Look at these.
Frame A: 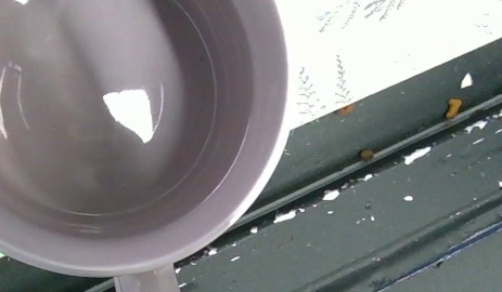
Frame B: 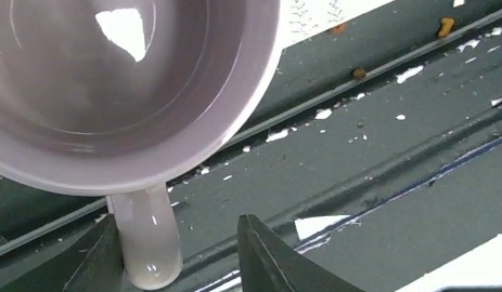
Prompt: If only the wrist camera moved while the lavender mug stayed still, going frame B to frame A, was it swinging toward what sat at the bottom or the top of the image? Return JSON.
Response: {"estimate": "the top"}

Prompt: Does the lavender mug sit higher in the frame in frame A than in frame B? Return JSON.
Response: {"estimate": "no"}

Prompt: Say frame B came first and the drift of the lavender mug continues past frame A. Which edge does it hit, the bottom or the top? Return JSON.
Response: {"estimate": "the bottom"}

